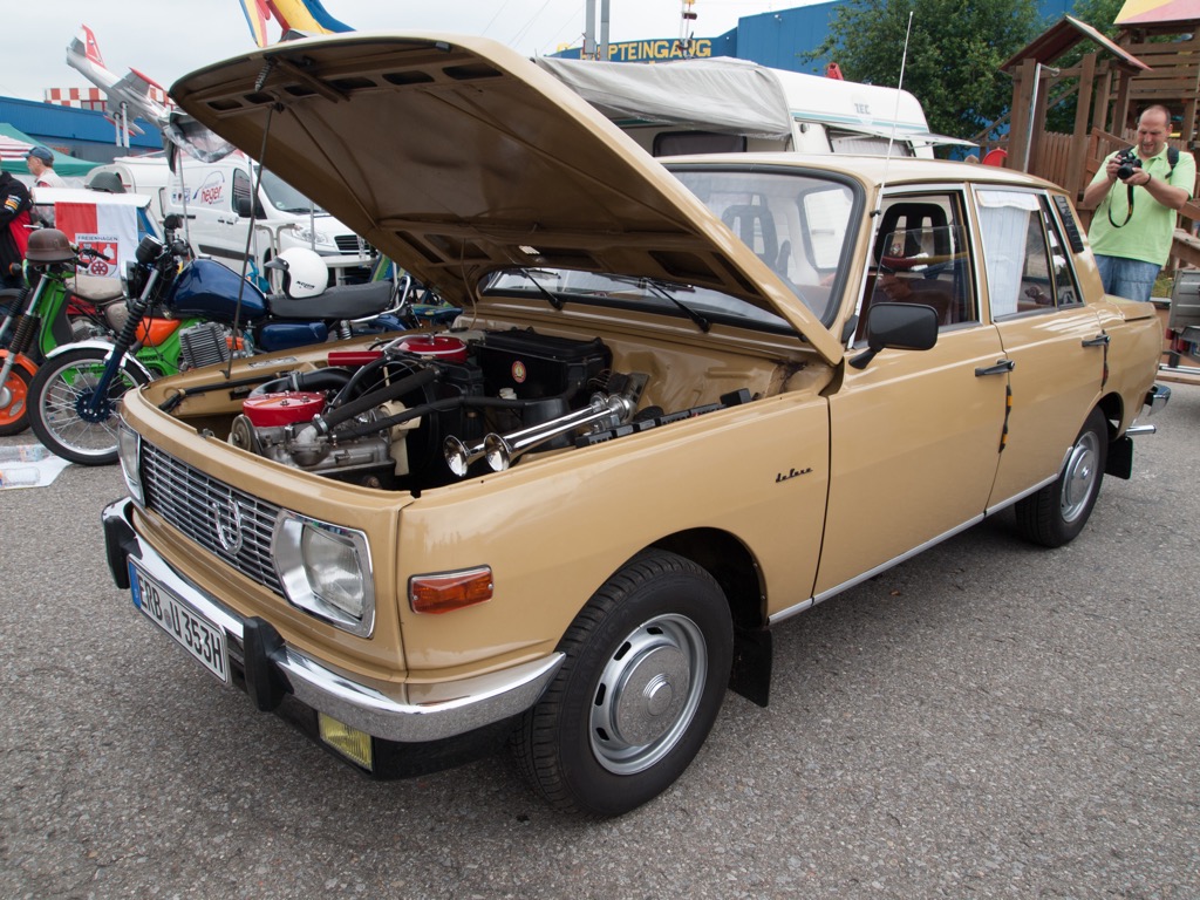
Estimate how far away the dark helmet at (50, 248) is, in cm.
584.4
